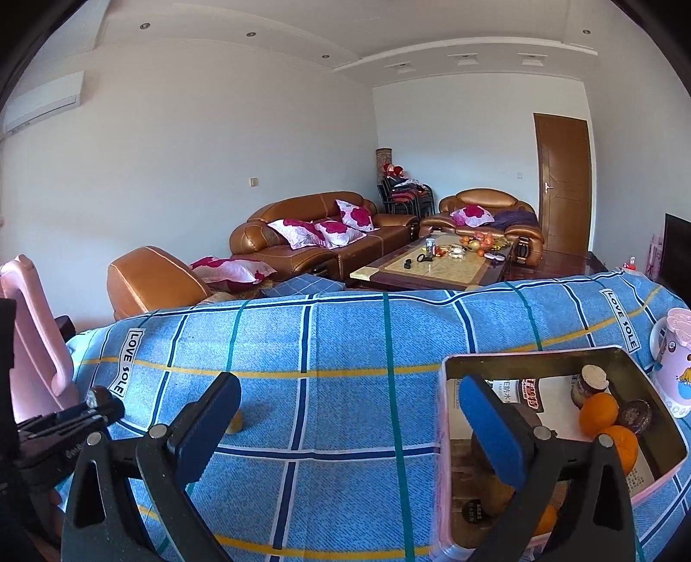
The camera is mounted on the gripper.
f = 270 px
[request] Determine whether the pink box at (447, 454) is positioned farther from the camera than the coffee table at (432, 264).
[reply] no
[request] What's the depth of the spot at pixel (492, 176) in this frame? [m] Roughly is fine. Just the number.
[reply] 3.2
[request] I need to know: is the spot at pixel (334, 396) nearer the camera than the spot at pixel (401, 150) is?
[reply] yes
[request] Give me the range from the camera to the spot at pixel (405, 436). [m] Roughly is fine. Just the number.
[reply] 0.2
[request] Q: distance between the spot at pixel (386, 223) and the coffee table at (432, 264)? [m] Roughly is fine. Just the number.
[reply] 1.8
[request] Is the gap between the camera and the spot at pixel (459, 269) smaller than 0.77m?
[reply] no
